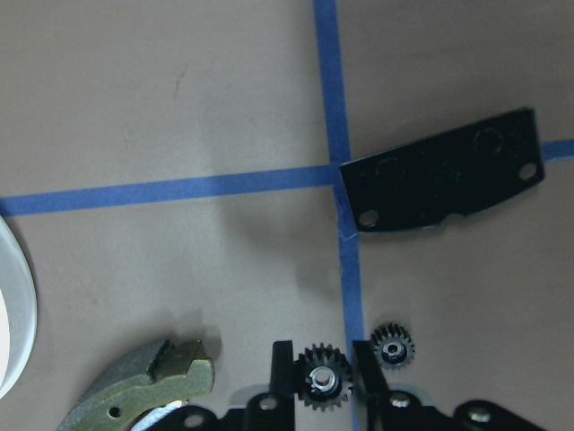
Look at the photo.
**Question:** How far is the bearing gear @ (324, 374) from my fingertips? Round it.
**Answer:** 1cm.

